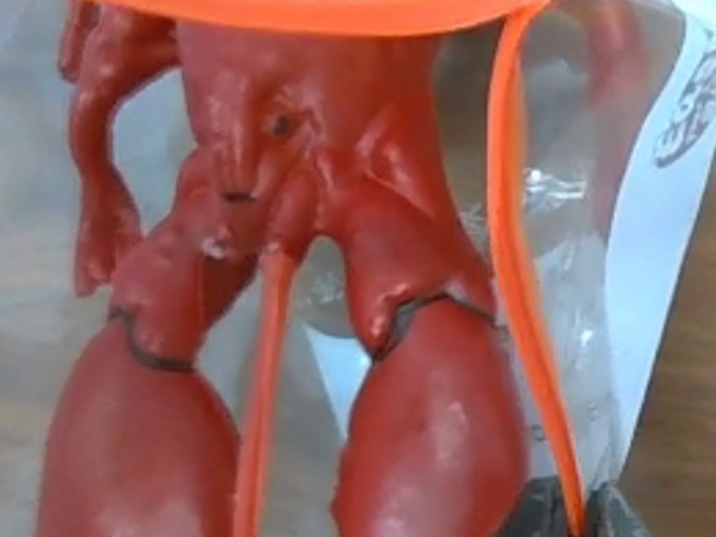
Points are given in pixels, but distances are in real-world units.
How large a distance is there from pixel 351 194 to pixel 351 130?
1.1cm

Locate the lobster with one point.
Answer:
(276, 276)

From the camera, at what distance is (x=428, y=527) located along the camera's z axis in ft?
0.523

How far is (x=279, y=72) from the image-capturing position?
18.2cm

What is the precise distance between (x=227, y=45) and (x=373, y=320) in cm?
5.0

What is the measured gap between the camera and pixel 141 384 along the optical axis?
7.45 inches

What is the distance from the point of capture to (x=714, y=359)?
0.240 meters

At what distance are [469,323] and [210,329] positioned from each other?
0.158ft

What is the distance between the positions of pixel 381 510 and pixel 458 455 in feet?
0.048

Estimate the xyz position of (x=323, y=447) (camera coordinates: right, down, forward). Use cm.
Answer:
(-0.8, 4.6, 28.1)

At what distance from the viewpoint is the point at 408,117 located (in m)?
0.185

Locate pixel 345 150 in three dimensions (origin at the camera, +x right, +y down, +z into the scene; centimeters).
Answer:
(-0.1, -1.9, 18.1)

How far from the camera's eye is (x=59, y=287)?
0.324 meters

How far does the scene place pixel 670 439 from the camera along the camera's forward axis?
0.243 meters

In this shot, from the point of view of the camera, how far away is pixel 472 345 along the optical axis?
16.6 centimetres
